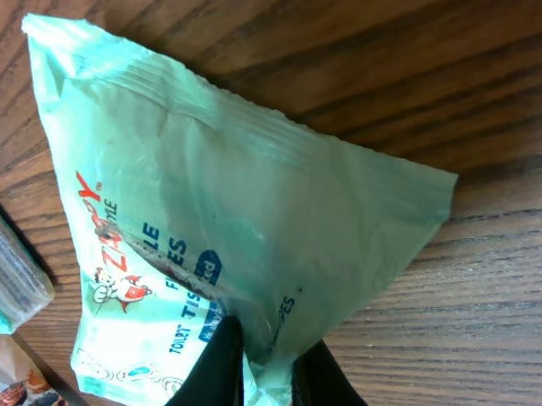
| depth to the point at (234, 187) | 8 centimeters |
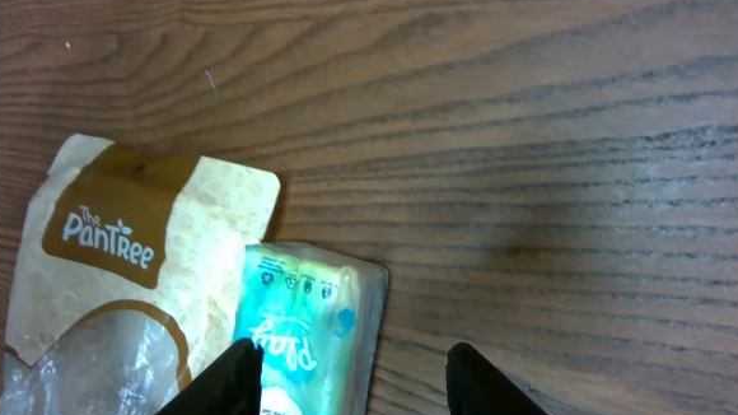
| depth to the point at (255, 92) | 19 centimeters |
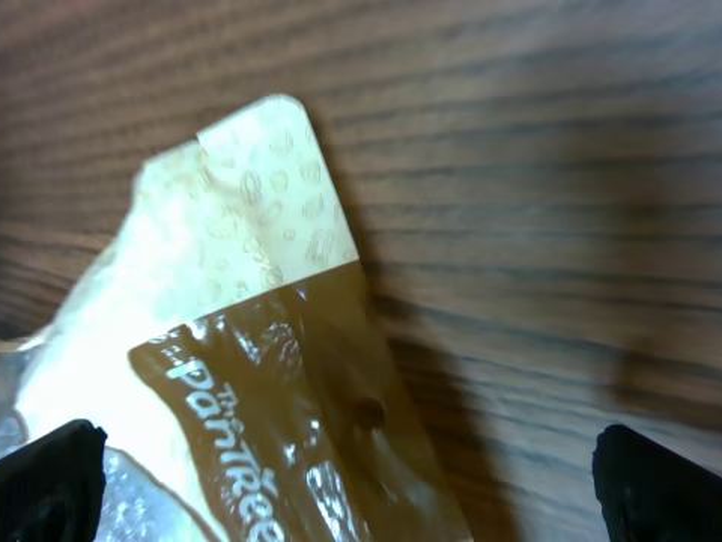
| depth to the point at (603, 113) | 10 centimeters |
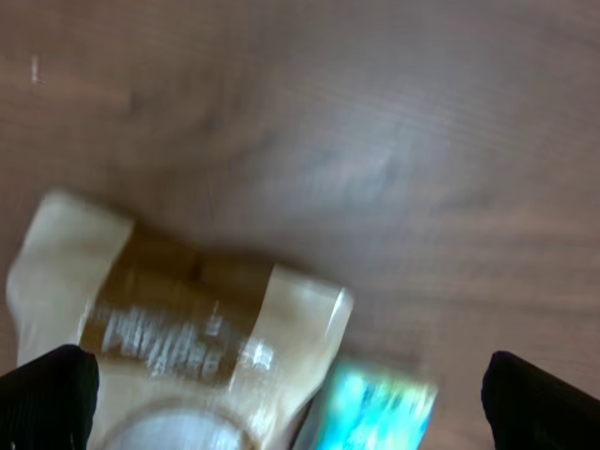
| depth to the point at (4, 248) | 19 centimeters |
